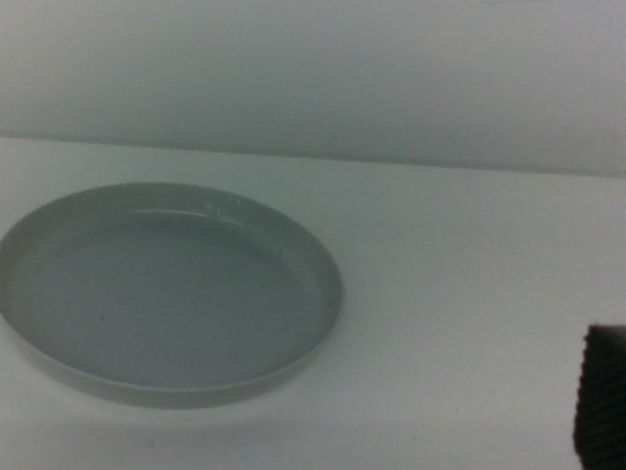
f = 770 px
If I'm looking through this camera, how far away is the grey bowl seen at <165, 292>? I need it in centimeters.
42.5 centimeters
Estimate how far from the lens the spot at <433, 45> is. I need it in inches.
24.7 inches
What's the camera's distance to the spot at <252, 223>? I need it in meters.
0.491 meters
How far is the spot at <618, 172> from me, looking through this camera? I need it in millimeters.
730 millimeters
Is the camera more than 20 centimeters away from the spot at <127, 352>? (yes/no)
Yes
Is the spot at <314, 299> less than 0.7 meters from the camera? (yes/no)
Yes
